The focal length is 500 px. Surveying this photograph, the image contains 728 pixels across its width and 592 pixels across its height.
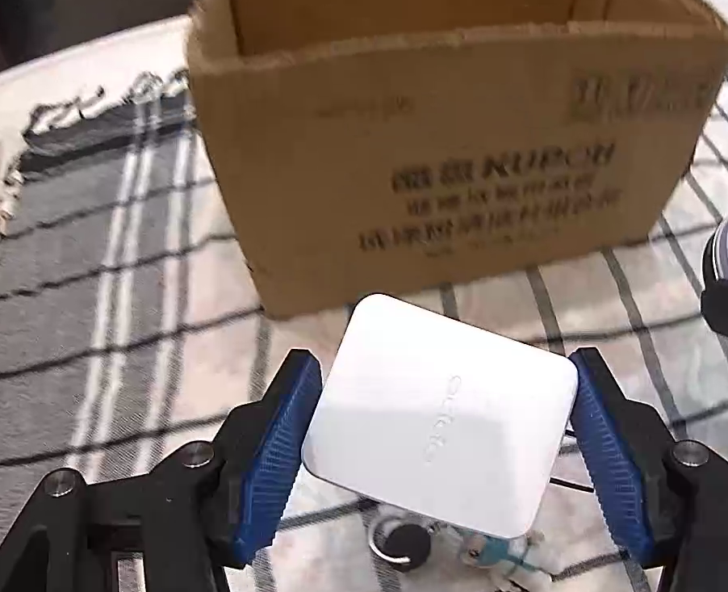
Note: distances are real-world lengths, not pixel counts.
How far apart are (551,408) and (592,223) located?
17.4 cm

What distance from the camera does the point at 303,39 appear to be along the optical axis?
27.2cm

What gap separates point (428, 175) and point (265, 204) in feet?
0.216

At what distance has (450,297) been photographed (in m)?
0.267

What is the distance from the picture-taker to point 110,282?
0.949 ft

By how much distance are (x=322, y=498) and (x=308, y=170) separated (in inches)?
5.60

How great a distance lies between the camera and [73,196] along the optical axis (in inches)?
13.28

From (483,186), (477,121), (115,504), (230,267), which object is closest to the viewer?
(115,504)

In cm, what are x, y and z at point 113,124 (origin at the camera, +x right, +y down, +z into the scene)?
(-23.0, -14.2, 38.5)

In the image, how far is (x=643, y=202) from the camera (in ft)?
0.773

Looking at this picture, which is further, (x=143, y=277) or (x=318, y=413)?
(x=143, y=277)

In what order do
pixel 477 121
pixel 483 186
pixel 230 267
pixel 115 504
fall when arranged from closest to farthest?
pixel 115 504, pixel 477 121, pixel 483 186, pixel 230 267

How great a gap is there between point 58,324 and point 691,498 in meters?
0.324

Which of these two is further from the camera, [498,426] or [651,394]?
[651,394]

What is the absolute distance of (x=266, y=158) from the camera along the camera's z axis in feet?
0.565

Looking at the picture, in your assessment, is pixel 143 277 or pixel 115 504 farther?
pixel 143 277

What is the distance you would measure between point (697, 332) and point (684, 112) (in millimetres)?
129

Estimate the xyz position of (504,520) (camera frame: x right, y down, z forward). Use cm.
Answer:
(2.8, 4.9, 9.6)

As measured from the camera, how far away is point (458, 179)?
197 mm

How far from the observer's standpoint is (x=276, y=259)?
0.221m

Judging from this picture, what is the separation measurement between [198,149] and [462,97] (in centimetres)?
25.4

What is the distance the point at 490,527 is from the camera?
0.316 ft

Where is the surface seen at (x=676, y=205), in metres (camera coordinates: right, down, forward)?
(0.215, -0.058, 0.290)
